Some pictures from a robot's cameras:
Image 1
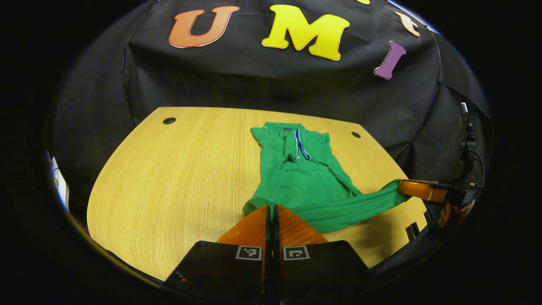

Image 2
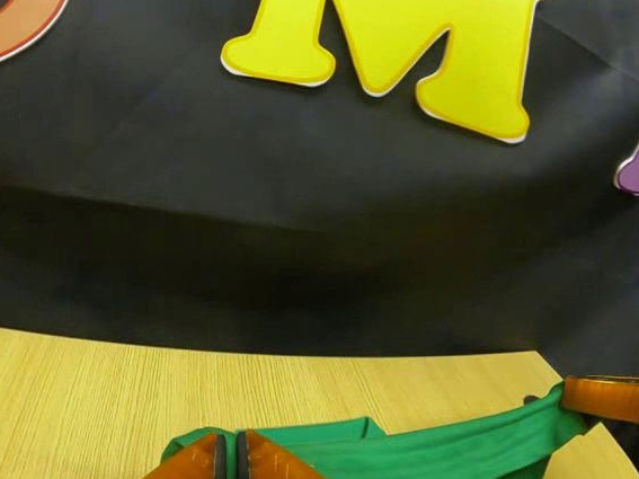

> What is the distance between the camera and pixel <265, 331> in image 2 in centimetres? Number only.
36
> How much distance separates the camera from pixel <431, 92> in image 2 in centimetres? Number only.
31
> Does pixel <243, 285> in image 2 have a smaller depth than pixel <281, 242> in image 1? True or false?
false
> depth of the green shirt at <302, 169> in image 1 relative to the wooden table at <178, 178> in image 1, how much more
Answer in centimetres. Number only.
8
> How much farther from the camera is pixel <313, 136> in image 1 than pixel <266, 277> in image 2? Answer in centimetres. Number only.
13
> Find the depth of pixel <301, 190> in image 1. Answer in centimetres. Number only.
29
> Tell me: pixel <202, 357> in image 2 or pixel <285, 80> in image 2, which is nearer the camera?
pixel <285, 80> in image 2
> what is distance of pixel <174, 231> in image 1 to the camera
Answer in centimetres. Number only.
16
